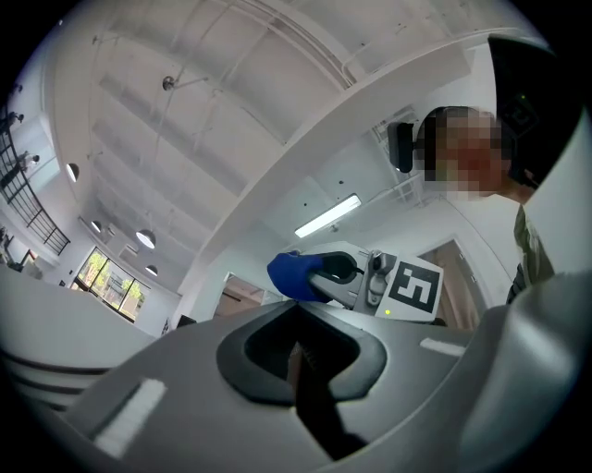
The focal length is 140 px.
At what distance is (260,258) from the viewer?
10.849ft

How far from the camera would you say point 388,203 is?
2413 mm

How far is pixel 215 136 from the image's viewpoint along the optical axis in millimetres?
1977

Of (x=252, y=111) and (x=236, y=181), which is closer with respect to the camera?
(x=252, y=111)

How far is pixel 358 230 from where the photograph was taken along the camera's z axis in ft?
9.11

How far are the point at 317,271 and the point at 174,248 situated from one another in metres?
5.19

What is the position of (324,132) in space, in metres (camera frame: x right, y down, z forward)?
(0.160, -0.593, 0.684)

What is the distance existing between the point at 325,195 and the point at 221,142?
2169 millimetres

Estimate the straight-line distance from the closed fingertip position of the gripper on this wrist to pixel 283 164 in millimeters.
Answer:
909

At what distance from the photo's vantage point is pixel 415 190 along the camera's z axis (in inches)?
74.90

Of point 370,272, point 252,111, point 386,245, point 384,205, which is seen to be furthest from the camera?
point 384,205

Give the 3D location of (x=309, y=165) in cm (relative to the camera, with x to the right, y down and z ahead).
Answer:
(8.5, -45.4, 84.5)

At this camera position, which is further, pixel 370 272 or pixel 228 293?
pixel 228 293

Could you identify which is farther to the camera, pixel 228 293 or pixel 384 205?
pixel 228 293

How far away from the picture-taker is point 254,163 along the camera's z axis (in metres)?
2.34

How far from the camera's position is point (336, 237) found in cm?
308.2

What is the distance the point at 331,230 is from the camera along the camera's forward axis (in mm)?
2179

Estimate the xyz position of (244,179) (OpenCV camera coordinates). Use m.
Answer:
(-1.032, -1.131, 2.598)

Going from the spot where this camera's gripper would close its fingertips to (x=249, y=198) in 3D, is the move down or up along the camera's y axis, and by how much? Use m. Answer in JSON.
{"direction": "up", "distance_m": 0.358}

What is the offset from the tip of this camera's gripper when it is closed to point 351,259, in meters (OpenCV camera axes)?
(0.077, -0.017, 0.098)

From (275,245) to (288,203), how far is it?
4.061 ft

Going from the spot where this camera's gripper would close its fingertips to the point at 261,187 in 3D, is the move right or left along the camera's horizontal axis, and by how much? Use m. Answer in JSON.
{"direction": "left", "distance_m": 0.268}

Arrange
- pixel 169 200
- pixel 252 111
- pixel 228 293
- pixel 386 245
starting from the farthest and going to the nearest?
pixel 228 293
pixel 169 200
pixel 386 245
pixel 252 111

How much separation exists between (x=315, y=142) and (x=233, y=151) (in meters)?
2.16

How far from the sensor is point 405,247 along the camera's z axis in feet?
6.26

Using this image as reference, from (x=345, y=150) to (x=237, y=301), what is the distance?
5845 millimetres

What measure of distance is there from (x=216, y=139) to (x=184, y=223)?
250.0 cm
